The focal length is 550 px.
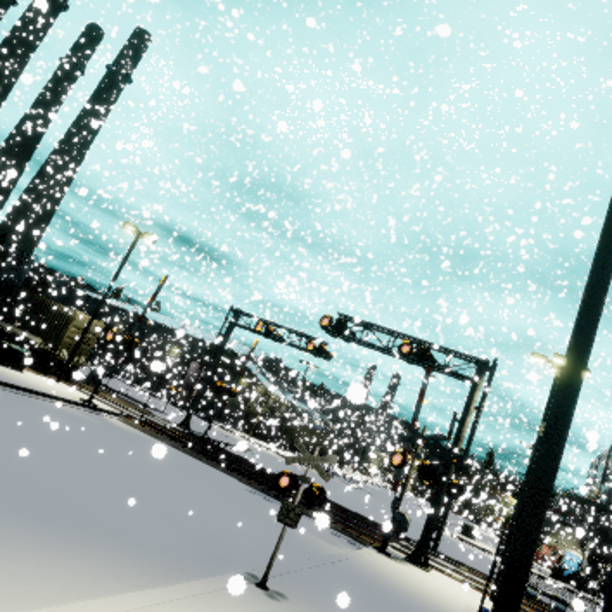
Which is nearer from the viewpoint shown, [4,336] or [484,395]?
[484,395]

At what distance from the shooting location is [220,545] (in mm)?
14137

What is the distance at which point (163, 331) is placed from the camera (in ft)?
234

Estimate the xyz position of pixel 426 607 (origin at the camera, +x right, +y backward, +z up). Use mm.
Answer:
(3368, -15822, -8292)

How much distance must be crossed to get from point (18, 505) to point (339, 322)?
17.5 metres

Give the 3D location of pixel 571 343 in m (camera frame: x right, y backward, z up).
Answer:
(2.22, -4.55, -0.30)

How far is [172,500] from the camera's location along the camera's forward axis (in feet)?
54.9

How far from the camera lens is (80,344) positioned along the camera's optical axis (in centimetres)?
3268

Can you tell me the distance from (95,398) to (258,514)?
15523 millimetres

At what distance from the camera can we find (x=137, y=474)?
18257 millimetres

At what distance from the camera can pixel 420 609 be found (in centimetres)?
1534

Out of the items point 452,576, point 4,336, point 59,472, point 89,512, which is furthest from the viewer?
point 4,336

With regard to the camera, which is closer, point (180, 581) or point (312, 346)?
point (180, 581)

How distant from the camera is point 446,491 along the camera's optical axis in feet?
74.3

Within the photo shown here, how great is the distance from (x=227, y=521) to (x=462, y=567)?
15.4 m

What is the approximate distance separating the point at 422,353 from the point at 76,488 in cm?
1546

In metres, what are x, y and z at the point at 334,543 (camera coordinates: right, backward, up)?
(1.12, -21.28, -8.79)

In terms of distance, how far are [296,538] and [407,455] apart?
6072 mm

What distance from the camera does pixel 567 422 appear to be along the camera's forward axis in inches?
172

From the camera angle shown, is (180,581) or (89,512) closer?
(180,581)

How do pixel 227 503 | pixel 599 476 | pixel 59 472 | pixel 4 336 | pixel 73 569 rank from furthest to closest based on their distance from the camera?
pixel 599 476, pixel 4 336, pixel 227 503, pixel 59 472, pixel 73 569

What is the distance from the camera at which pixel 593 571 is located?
55121mm

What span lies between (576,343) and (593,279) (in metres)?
0.60
